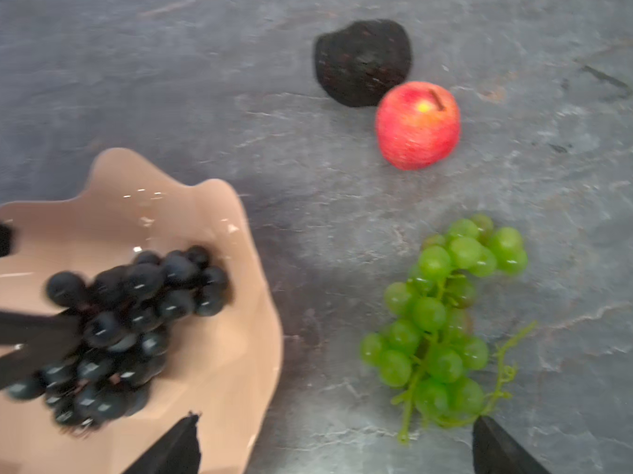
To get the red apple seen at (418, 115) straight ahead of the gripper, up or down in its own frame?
up
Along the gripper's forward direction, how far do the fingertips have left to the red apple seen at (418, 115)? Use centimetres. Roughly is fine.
16
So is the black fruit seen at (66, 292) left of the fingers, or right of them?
left
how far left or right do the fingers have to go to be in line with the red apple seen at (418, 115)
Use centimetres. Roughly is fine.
right 6
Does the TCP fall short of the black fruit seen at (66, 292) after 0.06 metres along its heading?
yes
